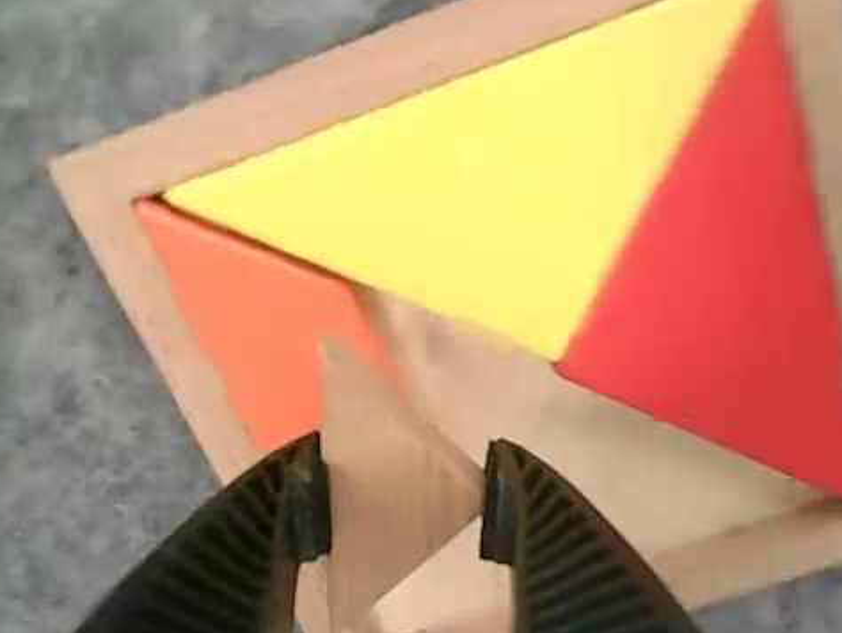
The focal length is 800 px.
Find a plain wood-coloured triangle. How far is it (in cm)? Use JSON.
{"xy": [382, 432], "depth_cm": 11.5}
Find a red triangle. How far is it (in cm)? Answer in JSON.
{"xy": [729, 283], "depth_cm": 13.6}
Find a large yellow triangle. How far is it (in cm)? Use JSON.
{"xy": [516, 176], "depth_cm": 12.7}
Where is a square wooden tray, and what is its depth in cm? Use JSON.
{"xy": [444, 43], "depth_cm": 11.9}
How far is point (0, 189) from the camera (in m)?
0.128
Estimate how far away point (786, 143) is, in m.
0.128
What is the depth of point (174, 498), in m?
0.153
